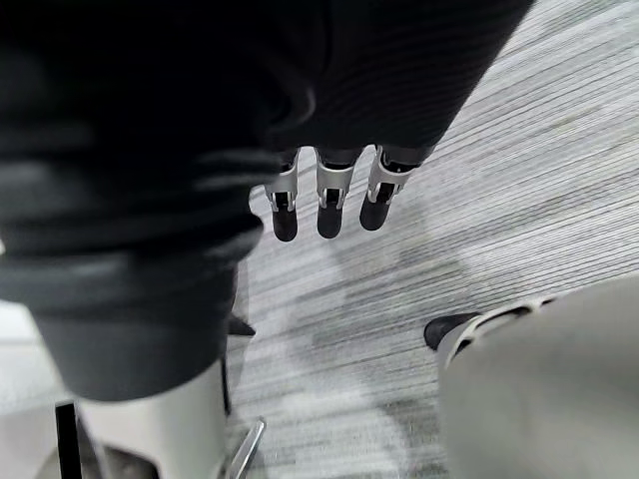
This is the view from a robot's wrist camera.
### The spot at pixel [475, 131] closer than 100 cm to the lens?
Yes

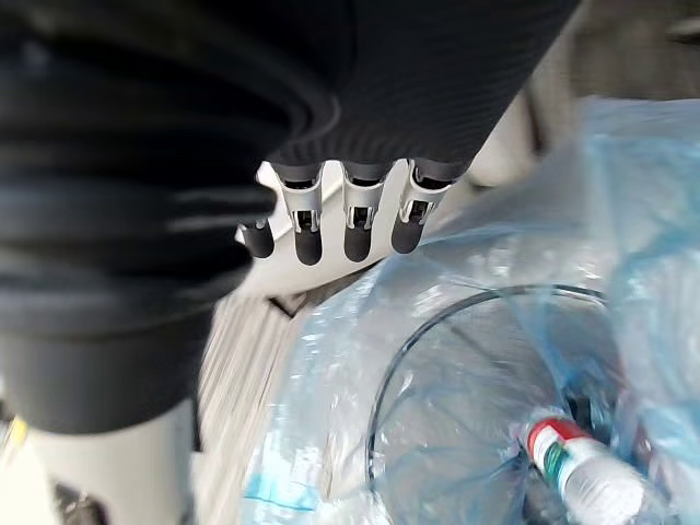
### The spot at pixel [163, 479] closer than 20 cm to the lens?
Yes

